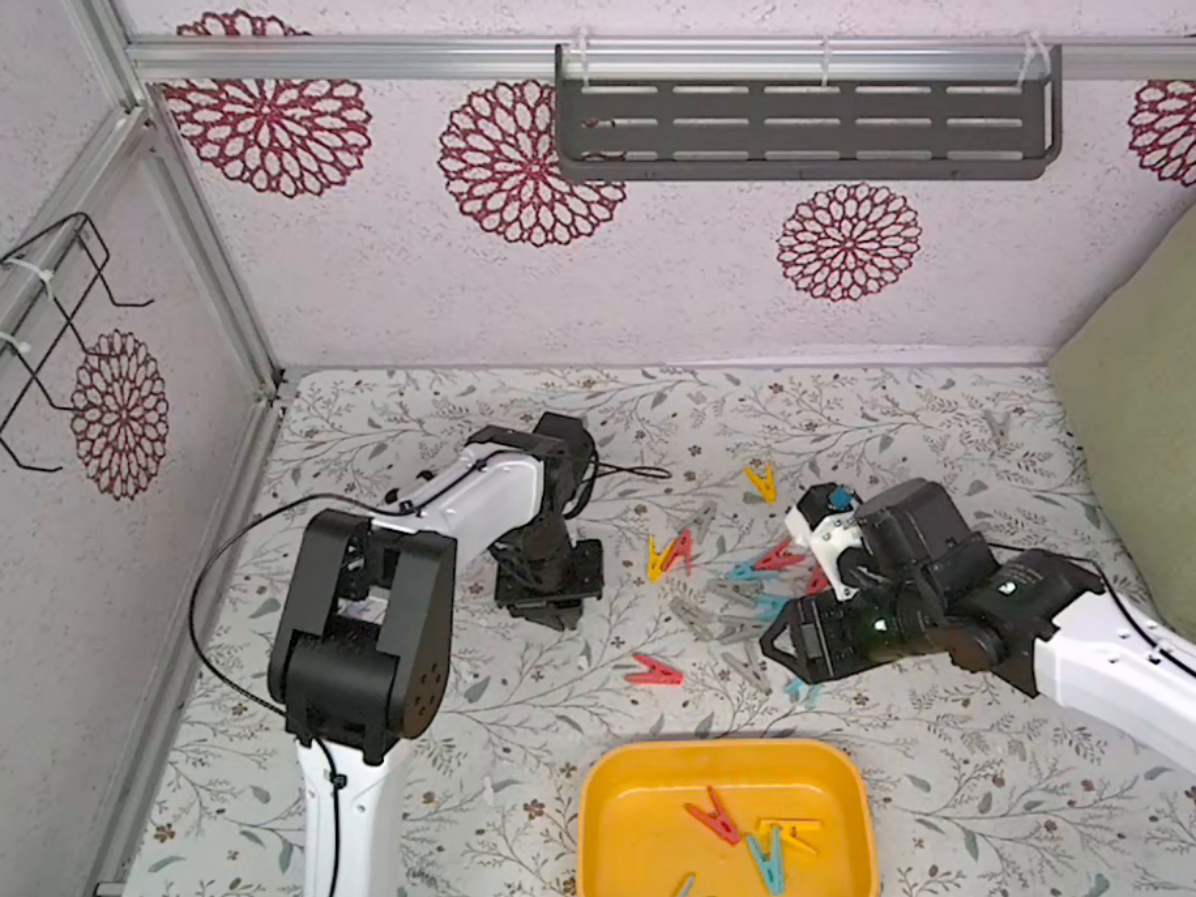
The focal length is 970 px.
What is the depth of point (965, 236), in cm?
114.6
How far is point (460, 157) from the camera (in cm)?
105.1
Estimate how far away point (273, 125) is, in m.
1.017
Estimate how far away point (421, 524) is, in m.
0.622
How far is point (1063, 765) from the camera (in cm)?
91.3
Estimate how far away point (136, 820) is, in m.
0.899
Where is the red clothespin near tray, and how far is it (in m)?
(658, 673), 0.967 m
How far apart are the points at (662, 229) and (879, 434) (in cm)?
35.8
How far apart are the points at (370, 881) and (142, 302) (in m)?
0.593
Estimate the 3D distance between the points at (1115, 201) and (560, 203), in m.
0.638
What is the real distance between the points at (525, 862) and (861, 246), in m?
0.769
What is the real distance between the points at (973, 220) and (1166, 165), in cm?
21.2
